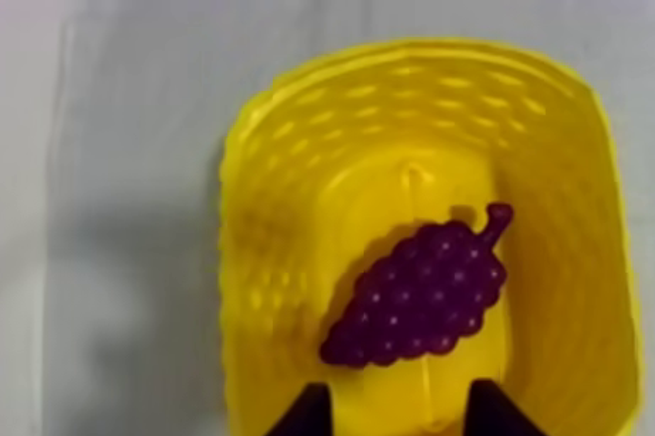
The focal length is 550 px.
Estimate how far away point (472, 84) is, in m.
0.291
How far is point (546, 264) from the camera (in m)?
0.316
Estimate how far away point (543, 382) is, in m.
0.310
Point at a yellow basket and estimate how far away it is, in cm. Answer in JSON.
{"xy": [414, 128], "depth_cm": 34.5}
